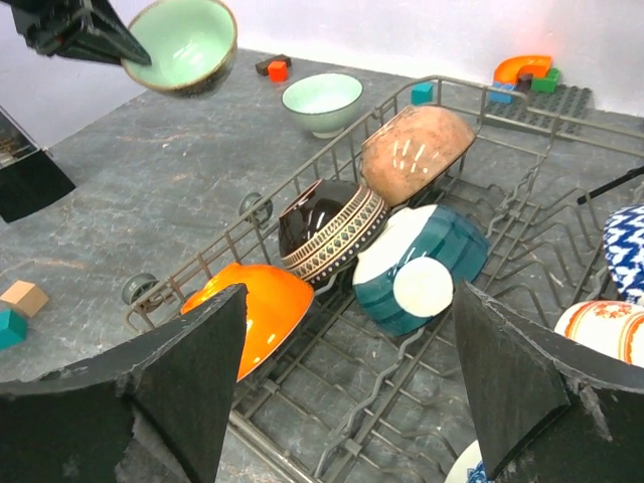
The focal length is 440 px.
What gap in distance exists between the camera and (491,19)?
0.613m

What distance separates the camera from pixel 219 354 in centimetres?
12.0

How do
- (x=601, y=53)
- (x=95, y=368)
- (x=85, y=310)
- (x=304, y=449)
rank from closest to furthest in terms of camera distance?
1. (x=95, y=368)
2. (x=304, y=449)
3. (x=85, y=310)
4. (x=601, y=53)

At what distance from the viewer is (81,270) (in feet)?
1.649

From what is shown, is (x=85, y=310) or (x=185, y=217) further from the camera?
(x=185, y=217)

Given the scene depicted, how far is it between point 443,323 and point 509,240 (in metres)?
0.127

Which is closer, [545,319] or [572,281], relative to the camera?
[545,319]

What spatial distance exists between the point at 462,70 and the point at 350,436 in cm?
59.4

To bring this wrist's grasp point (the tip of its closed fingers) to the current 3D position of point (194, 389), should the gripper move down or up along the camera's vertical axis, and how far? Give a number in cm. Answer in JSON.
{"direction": "down", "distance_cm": 1.7}

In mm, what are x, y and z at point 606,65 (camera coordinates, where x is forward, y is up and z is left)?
(562, 240, -387)

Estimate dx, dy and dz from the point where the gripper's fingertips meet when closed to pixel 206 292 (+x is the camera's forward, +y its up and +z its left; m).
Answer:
(0.177, -0.020, 0.093)

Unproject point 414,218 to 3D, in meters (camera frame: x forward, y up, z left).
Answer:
(0.320, 0.017, -0.069)

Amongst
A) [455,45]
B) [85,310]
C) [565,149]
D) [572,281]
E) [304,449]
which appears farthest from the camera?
[455,45]

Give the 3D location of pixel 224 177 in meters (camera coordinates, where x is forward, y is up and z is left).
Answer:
(0.587, 0.085, 0.127)

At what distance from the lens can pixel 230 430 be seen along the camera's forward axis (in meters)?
0.334

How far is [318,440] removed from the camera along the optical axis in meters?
0.327

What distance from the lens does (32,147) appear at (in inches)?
22.72

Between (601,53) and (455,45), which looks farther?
(455,45)

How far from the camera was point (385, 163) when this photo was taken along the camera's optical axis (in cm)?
40.0

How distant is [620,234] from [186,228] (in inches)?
17.33

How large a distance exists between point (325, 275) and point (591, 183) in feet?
1.109

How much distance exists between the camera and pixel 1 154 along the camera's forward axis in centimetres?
56.0

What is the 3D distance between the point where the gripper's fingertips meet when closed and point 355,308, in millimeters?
261

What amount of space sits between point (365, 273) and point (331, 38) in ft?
2.013

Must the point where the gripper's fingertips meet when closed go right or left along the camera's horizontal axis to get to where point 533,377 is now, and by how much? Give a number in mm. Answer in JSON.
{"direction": "right", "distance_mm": 31}

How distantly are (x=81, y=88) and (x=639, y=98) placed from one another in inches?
35.26

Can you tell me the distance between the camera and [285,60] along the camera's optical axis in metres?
0.793
